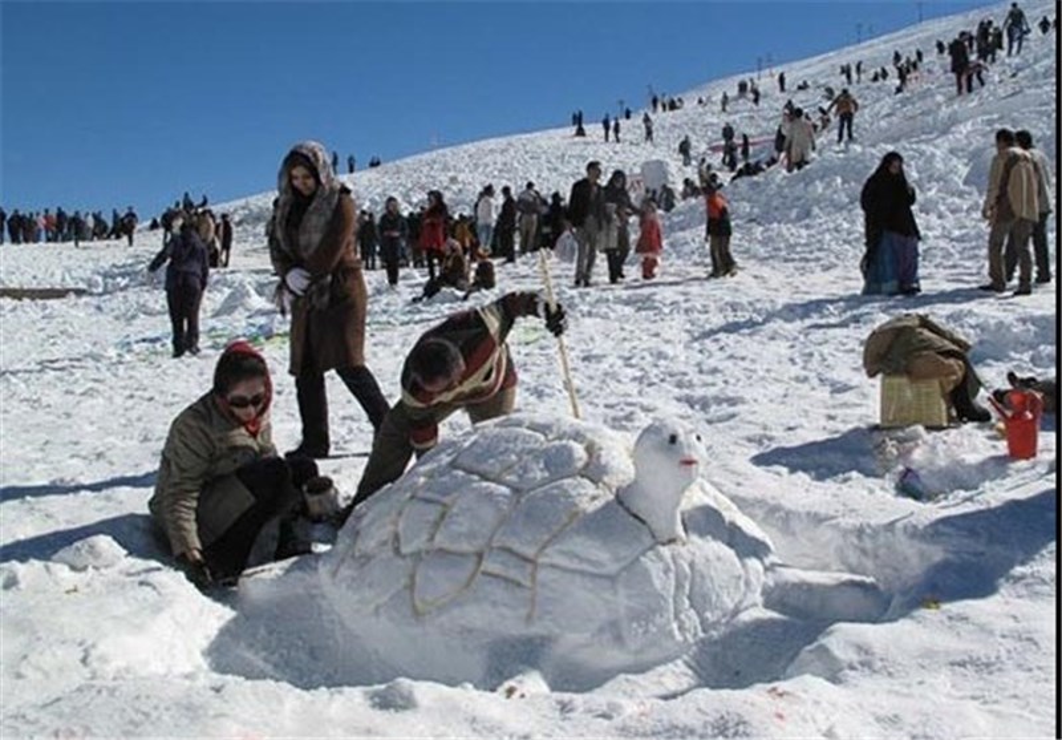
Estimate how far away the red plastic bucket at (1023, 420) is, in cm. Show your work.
Edge pixels: (1026, 389), (1018, 460)
Physical size ~ 33.2 cm
Apparent size = sqrt((1026 - 1018)**2 + (460 - 389)**2) = 71 px
Focal length ~ 1200 px
Distance = focal length * physical size / apparent size = 1200 * 33.2 / 71 = 561.1 cm
